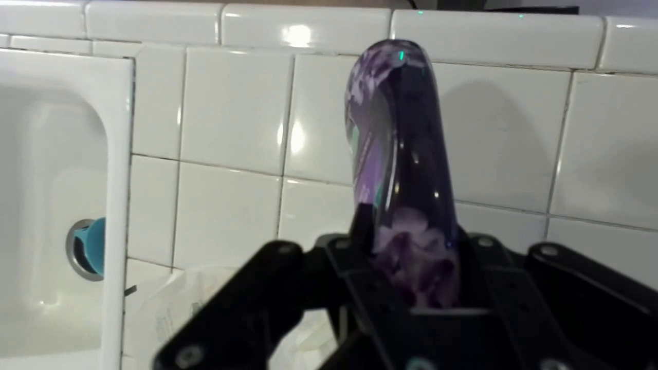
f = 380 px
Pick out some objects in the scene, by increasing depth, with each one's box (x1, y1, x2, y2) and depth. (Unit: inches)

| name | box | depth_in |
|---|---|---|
| white plastic bag | [125, 266, 336, 370] | 14.9 |
| teal sink stopper | [74, 217, 105, 276] | 23.1 |
| white sink | [0, 50, 133, 370] | 25.3 |

